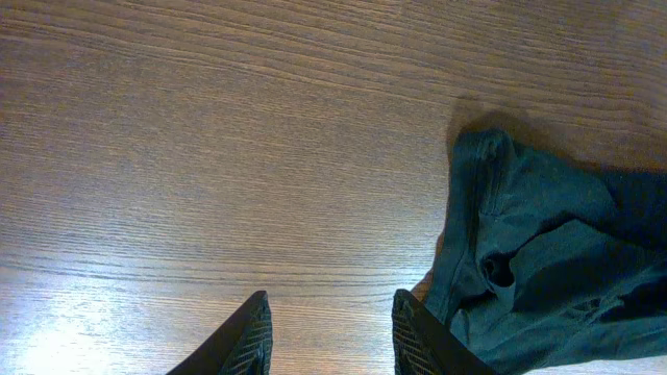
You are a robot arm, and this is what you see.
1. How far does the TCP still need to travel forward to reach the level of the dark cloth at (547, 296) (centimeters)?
approx. 14.3 cm
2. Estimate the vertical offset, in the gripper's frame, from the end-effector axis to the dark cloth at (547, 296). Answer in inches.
down by 5.2 in
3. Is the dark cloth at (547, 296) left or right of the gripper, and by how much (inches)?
right by 7.1 in
